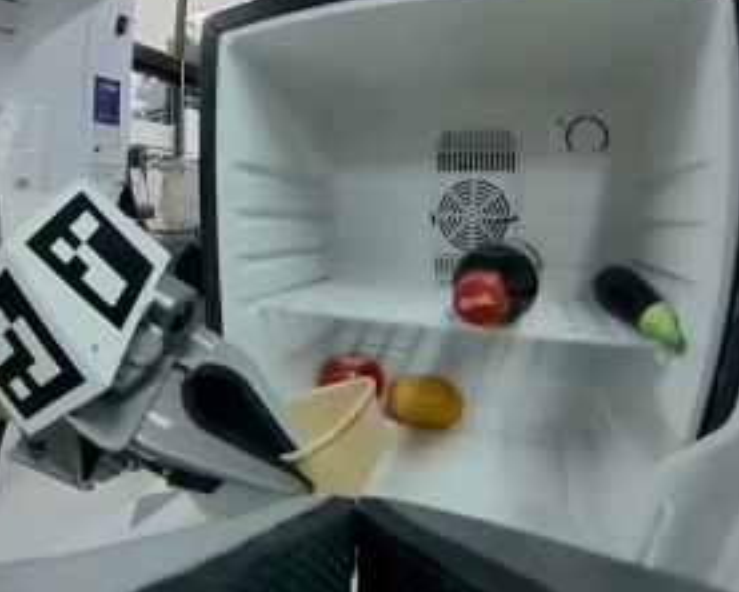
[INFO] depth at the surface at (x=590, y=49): 28.1 centimeters
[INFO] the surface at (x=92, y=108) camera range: 297.1 centimeters
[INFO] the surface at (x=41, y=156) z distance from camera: 256.0 centimeters
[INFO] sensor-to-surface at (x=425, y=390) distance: 46.0 centimeters
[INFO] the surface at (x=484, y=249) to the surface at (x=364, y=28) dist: 19.8 centimeters
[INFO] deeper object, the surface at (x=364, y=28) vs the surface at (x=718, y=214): the surface at (x=364, y=28)
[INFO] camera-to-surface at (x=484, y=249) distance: 28.3 centimeters
